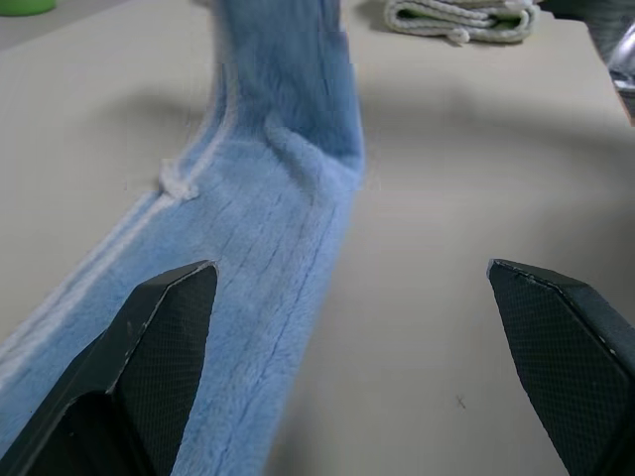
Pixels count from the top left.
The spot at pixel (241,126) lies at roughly 26.8 cm from the camera.
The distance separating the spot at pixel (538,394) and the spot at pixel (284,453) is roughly 8.5 cm.
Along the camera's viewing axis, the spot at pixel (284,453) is 12.9 cm out.
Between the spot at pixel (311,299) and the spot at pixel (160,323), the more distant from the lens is the spot at pixel (311,299).
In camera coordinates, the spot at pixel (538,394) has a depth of 8.0 cm.
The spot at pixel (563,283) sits 7.6 cm from the camera.
